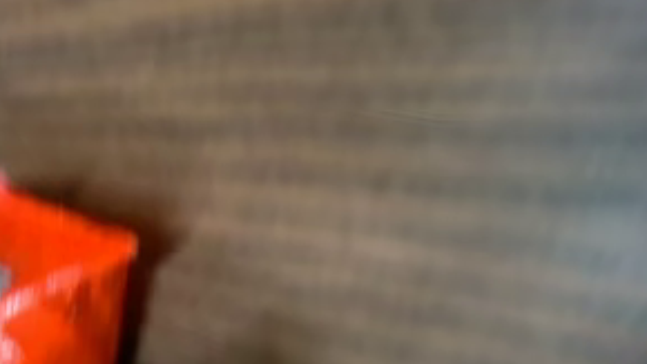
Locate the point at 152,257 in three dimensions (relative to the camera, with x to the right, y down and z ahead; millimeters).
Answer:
(-39, 17, 163)

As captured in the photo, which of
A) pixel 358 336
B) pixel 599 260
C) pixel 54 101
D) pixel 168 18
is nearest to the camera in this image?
pixel 599 260

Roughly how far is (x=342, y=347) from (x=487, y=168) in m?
0.044

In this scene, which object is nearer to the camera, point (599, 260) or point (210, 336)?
point (599, 260)

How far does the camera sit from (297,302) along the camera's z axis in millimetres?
142

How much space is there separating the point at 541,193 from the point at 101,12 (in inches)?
4.32

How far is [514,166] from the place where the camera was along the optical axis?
0.119m

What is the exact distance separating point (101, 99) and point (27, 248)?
0.041m

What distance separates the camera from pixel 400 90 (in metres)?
0.130

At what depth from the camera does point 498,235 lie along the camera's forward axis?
0.121 metres

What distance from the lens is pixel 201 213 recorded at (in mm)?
155

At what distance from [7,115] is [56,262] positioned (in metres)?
0.064

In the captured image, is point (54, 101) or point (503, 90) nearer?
point (503, 90)

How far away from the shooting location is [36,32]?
0.599 feet

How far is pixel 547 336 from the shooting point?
0.117 m

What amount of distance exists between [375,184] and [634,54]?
4.7 centimetres

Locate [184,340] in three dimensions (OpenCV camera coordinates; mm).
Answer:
(-31, 35, 159)

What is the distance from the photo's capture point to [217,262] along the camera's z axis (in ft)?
0.502

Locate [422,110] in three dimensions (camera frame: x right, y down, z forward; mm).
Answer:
(17, -12, 127)

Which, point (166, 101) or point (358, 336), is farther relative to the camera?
point (166, 101)

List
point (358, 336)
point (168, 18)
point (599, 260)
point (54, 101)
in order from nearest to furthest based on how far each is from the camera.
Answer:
point (599, 260)
point (358, 336)
point (168, 18)
point (54, 101)

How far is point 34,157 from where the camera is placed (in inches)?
7.26

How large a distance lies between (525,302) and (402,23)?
2.05 inches
